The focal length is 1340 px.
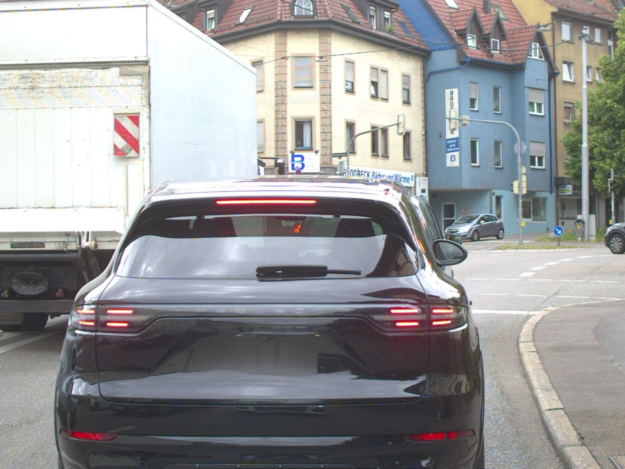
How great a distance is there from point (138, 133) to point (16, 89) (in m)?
1.33

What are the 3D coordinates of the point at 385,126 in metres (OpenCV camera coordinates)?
(3.98, -5.88, 73.28)

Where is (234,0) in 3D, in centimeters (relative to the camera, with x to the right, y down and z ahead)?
(-429, -1283, 7379)

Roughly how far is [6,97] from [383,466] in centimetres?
884

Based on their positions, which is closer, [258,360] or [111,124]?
[258,360]

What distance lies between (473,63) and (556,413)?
70.1 metres

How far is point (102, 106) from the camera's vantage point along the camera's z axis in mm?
13188

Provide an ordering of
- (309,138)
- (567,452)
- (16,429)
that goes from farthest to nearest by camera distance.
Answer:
(309,138), (16,429), (567,452)

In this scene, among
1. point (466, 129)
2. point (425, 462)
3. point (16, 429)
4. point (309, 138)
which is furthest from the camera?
point (309, 138)

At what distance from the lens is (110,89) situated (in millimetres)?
13203

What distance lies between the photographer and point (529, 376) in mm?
11596

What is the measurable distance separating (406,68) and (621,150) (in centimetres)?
1566

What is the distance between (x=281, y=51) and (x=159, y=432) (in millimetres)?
64780

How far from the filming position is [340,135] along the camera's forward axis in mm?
69059

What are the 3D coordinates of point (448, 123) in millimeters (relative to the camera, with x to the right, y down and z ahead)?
(7968, -6486, 78579)

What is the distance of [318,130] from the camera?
6937 centimetres

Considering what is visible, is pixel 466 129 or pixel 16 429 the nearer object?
pixel 16 429

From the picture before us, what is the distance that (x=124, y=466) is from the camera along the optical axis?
5542mm

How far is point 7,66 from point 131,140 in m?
1.50

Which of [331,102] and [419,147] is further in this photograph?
[419,147]

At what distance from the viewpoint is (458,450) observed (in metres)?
5.61

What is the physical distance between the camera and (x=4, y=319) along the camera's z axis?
49.6 feet

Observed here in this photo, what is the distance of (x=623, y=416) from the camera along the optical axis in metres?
8.91
